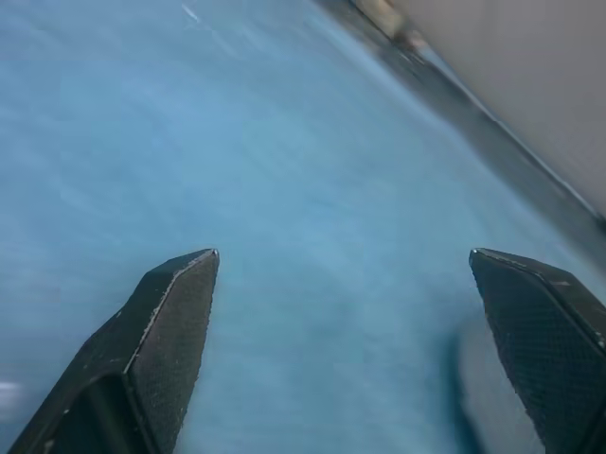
what is distance of the point at x=180, y=257 to the camera
I need it in millimeters. Roughly is fine. Answer in a sentence. Answer: Seen from the camera, the point at x=180, y=257 lies at a depth of 89mm.
If I'm looking through this camera, how far away is the point at x=155, y=172? I need it in millimeters. Roughly is fine. Answer in a sentence. Answer: In this image, the depth of the point at x=155, y=172 is roughly 126mm.
The point at x=383, y=430 or the point at x=28, y=23, farther from camera? Answer in a sentence. Answer: In terms of distance to the camera, between the point at x=383, y=430 and the point at x=28, y=23 the larger belongs to the point at x=28, y=23.
I'm wondering how far the point at x=28, y=23 is from the point at x=383, y=430. I need it in millimeters. Roughly is fine. Answer in a sentence. Answer: The direct distance between the point at x=383, y=430 and the point at x=28, y=23 works out to 193mm.
What's the range from the camera to the point at x=97, y=170? I need it in millimeters. Roughly is fine. Answer in a sentence. Answer: From the viewpoint of this photo, the point at x=97, y=170 is 115mm away.
Length of the straight line joining the point at x=97, y=170 and the point at x=180, y=257? I need it in millimeters. Roughly is fine. Answer in a sentence. Answer: The direct distance between the point at x=97, y=170 and the point at x=180, y=257 works out to 50mm.
200mm — is the point at x=98, y=139 closer than that to the camera? Write 1 for yes and 0 for no. Answer: 1
